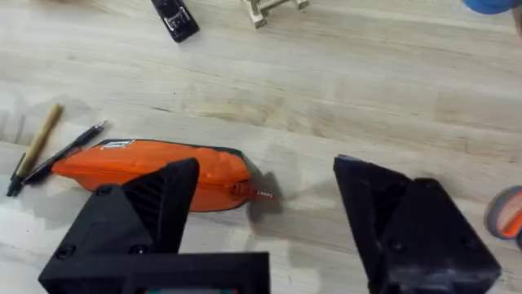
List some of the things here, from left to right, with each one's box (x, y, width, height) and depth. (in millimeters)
1. brown cardboard pen: [7, 104, 56, 93]; 426 mm
2. black pen: [22, 120, 85, 65]; 426 mm
3. orange pencil case: [52, 140, 209, 72]; 326 mm
4. orange and grey scissors: [485, 186, 37, 63]; 343 mm

